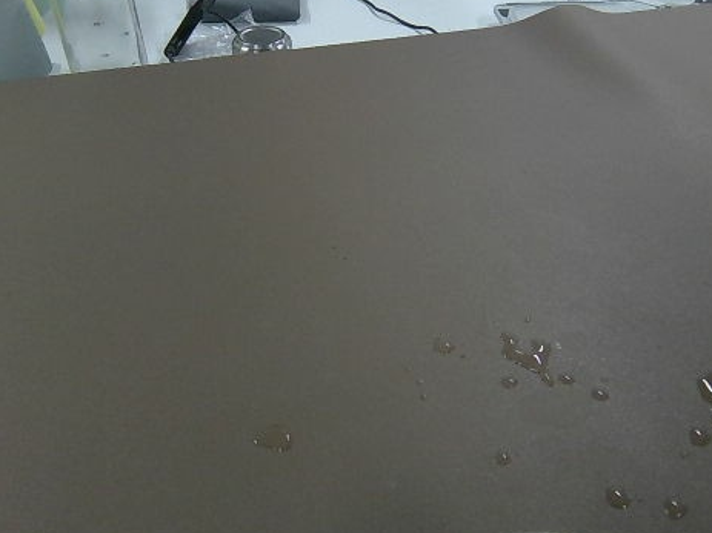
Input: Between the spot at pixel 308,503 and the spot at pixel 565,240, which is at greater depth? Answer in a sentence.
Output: That would be the spot at pixel 565,240.
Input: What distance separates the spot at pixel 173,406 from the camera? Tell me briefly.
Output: 284 millimetres or so.
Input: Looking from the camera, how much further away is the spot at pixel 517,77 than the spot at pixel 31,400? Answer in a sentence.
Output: The gap is 203 millimetres.
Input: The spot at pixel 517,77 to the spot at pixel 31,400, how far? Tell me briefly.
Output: 364 millimetres
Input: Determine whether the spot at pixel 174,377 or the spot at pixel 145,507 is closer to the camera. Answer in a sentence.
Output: The spot at pixel 145,507 is closer.
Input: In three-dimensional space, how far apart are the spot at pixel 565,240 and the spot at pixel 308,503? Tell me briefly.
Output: Roughly 187 millimetres.
